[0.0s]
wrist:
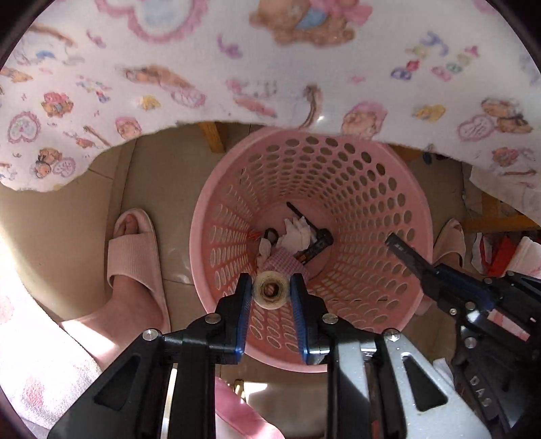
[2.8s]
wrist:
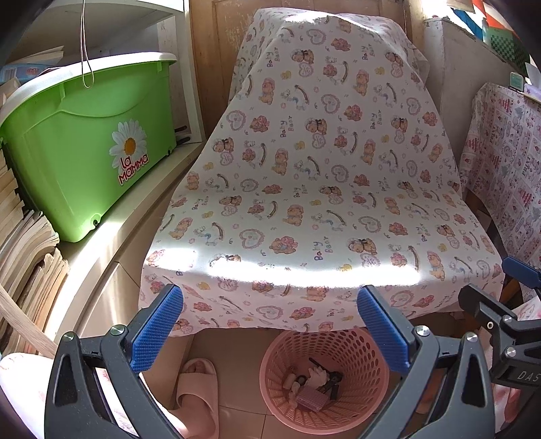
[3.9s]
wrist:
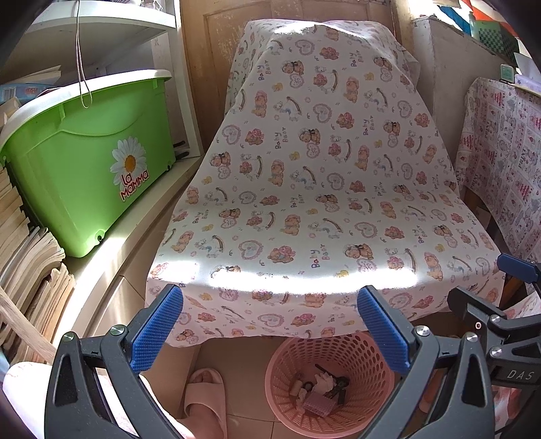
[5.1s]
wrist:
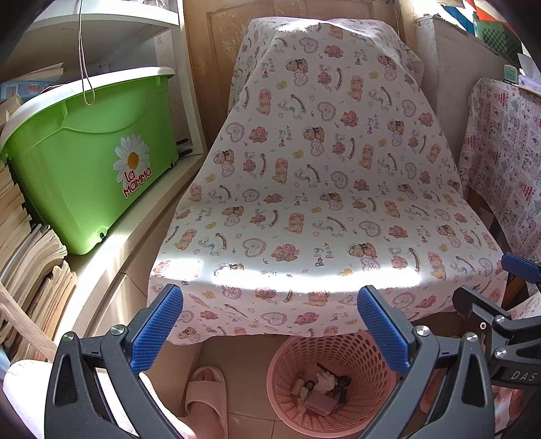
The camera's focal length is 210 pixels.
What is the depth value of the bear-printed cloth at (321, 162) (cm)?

36.0 cm

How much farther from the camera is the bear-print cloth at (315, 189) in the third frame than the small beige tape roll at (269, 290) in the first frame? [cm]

25.5 cm

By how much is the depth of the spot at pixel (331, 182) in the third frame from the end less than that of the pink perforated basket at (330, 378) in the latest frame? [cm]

6.4 cm

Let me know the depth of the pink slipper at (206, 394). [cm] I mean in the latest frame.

38.1 cm

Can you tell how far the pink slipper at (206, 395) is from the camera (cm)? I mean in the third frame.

37.6 cm

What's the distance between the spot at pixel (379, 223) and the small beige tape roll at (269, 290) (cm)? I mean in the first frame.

20.7 cm

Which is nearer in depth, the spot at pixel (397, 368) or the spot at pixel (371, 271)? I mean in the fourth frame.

the spot at pixel (397, 368)

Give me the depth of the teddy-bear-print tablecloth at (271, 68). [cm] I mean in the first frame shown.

5.5 cm

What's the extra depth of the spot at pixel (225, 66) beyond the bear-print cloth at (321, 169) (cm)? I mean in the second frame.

16.4 cm

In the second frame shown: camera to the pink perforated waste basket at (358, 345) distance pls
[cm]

36.5 cm

